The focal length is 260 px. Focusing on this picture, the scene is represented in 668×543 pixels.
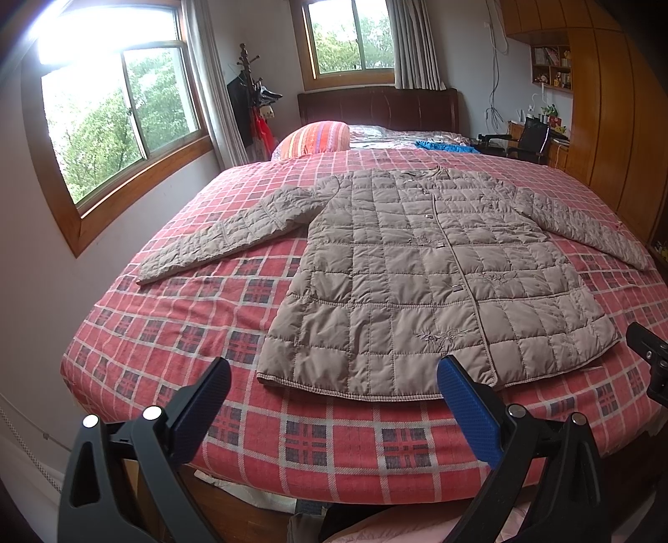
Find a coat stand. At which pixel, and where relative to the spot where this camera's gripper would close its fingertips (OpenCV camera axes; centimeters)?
[250, 96], offset (-76.9, -179.8, 170.5)

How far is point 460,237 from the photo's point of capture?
0.359 meters

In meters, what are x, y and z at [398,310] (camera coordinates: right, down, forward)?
(0.074, 0.027, 0.280)

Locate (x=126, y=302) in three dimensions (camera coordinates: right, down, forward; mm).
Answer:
(-397, 32, 379)

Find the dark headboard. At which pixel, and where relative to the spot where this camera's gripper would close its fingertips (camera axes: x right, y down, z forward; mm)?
[375,109], offset (453, -1886, 2085)

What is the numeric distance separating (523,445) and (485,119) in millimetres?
3195

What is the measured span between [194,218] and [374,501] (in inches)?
27.92

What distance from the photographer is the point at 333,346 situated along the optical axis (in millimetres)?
253

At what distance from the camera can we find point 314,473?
184 millimetres

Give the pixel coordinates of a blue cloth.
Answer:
(442, 145)

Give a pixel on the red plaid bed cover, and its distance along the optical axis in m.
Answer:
(166, 334), 0.313 m

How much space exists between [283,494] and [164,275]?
412mm

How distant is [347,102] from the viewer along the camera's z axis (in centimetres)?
222.4

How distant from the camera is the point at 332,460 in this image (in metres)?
0.190

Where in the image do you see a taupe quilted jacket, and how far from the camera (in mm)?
(417, 275), 312 mm

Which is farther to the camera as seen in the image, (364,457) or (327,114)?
(327,114)

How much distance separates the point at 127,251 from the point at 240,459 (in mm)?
1425

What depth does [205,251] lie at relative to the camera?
17.02 inches

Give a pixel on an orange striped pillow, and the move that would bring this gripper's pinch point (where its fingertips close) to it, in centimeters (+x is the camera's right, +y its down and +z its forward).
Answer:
[315, 140], offset (-11.3, -96.1, 132.5)

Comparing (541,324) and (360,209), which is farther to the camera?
(360,209)

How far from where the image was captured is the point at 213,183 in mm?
825

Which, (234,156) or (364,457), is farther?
(234,156)

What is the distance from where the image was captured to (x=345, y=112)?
230.3cm
